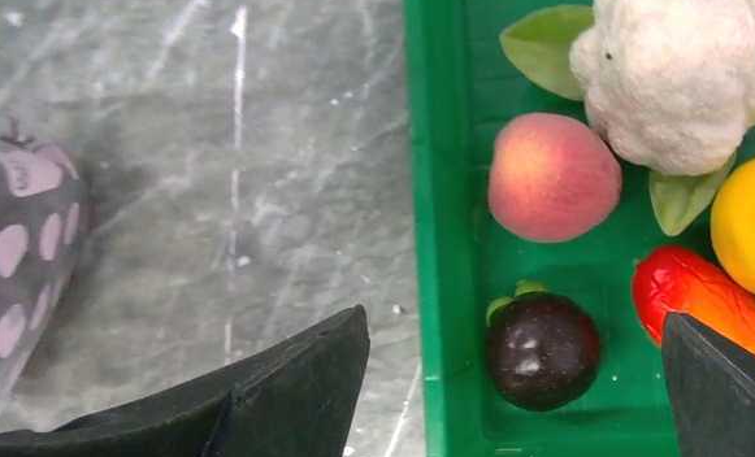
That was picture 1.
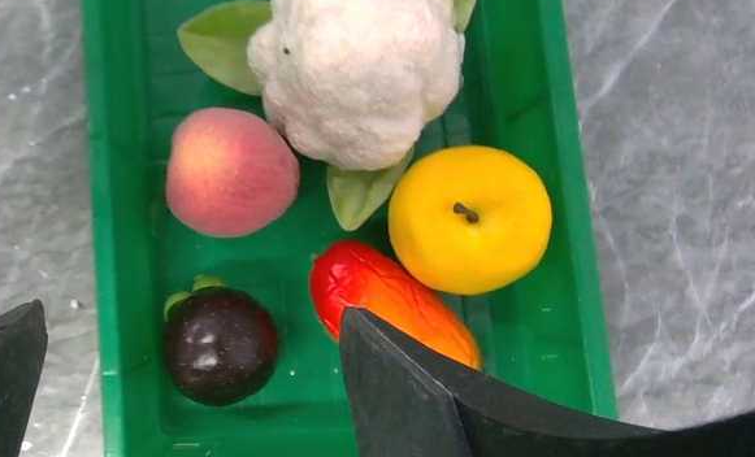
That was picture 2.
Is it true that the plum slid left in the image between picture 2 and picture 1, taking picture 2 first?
No
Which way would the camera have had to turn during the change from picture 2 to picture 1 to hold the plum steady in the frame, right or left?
Right
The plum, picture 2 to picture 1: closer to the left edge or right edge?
Right edge
